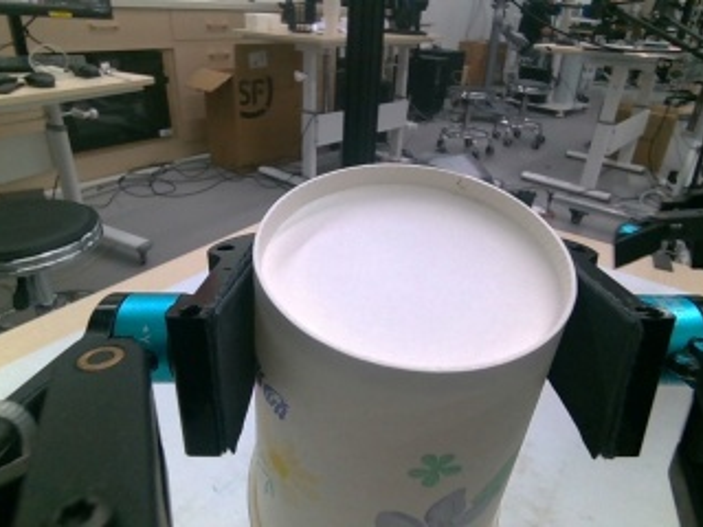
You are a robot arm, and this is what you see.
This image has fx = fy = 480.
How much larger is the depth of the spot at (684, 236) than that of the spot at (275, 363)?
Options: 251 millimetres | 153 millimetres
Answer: 251 millimetres
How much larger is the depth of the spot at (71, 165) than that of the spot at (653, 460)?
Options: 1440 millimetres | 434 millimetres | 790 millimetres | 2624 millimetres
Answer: 1440 millimetres
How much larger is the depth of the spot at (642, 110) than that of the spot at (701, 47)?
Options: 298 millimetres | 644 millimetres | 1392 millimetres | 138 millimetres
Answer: 1392 millimetres
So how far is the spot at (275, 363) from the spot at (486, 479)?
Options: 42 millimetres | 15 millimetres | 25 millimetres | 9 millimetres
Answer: 42 millimetres
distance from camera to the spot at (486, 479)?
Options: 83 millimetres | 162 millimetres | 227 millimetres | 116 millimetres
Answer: 83 millimetres
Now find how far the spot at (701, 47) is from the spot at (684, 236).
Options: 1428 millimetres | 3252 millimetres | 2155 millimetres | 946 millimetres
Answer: 1428 millimetres
